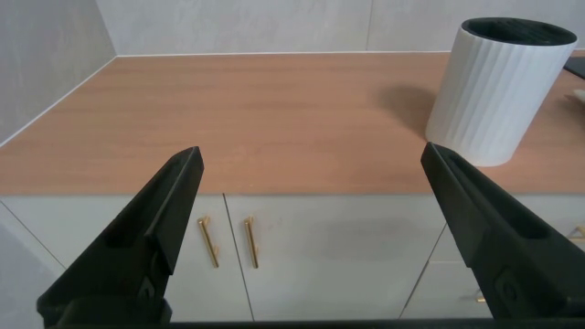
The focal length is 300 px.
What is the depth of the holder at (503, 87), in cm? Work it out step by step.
Actual size ≈ 14.7 cm
Edge pixels: (449, 59), (540, 107)
Size in pixels = √((540 - 449)² + (107 - 59)²) = 103 px
Depth = focal length · actual size / size in pixels = 300 · 14.7 / 103 = 42.8 cm
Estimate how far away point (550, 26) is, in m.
0.435
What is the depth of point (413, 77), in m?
0.788
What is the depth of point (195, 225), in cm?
53.8
